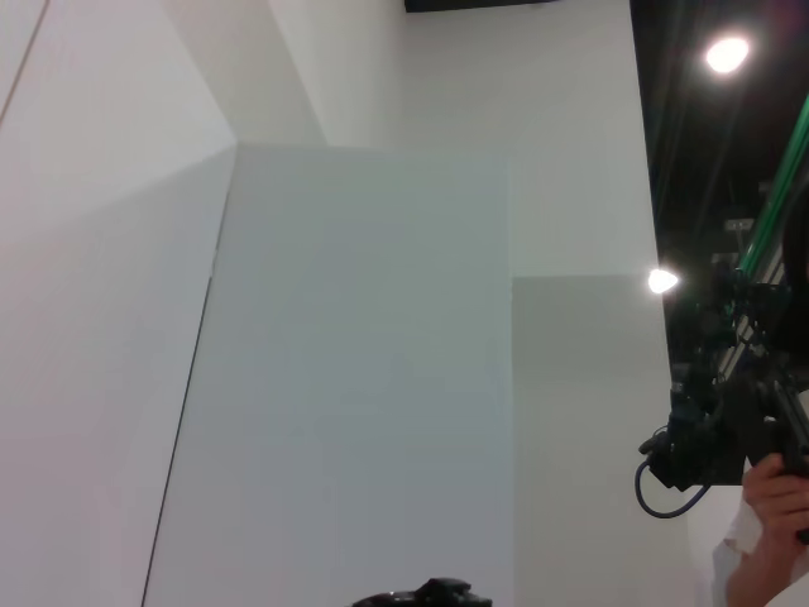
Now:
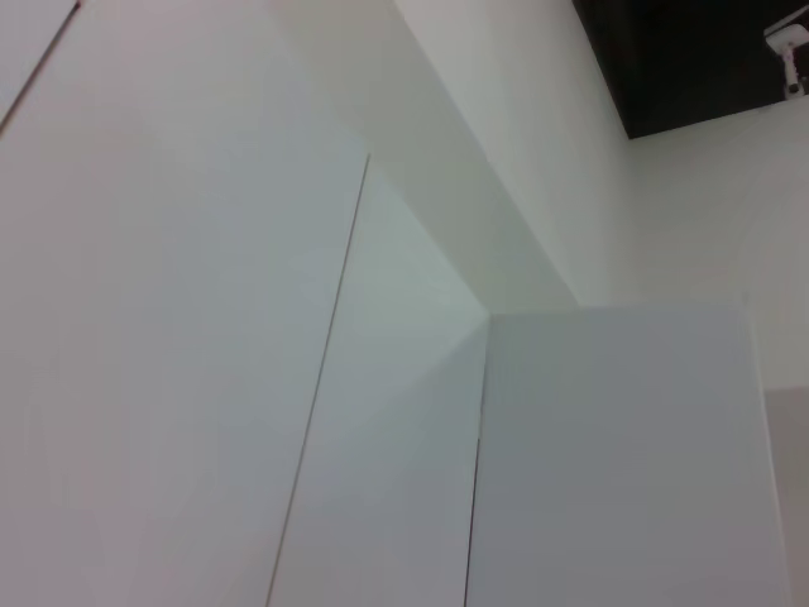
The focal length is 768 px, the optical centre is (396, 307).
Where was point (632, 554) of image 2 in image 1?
[364, 402]
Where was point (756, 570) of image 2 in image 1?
[483, 421]
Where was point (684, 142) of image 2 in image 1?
[460, 25]
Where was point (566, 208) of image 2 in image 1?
[338, 57]
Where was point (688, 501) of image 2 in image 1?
[426, 352]
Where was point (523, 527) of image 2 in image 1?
[251, 373]
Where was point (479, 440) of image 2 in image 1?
[211, 277]
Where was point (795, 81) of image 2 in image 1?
out of view
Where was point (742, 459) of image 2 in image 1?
[484, 314]
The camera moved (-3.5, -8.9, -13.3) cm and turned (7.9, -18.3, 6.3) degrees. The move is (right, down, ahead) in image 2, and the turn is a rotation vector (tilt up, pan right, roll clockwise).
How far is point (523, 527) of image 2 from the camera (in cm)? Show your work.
In image 1: (251, 373)
Lens distortion: small
Without the rotation = (251, 373) rotated by (-7.9, 18.3, -6.3) degrees = (512, 484)
Disparity in y = 484 - 527 = -43 px
Pixels from centre = 484 - 307 = 177 px
Depth = (focal length * move down - pixels from centre * move ahead) / disparity = (768 * (-8.9) - 177 * (-13.3)) / (-43) = (-6835.2 - (-2354.1)) / (-43) = -4481.1 / (-43) = 104.2 cm
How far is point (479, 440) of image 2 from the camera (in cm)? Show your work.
In image 1: (211, 277)
Lens distortion: small
Without the rotation = (211, 277) rotated by (-7.9, 18.3, -6.3) degrees = (463, 390)
Disparity in y = 390 - 440 = -50 px
Pixels from centre = 390 - 307 = 83 px
Depth = (focal length * move down - pixels from centre * move ahead) / disparity = (768 * (-8.9) - 83 * (-13.3)) / (-50) = (-6835.2 - (-1103.9)) / (-50) = -5731.3 / (-50) = 114.6 cm
